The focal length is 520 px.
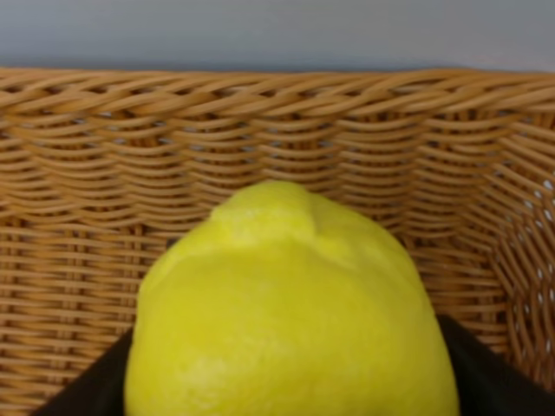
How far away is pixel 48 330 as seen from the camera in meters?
0.24

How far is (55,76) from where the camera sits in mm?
190

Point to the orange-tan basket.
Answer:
[261, 130]

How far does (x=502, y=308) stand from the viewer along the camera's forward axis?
0.729 feet

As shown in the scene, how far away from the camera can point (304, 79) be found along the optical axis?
18.8 centimetres

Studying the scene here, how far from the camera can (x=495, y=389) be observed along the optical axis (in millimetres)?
106

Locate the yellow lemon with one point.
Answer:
[290, 321]

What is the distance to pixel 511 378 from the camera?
106 mm
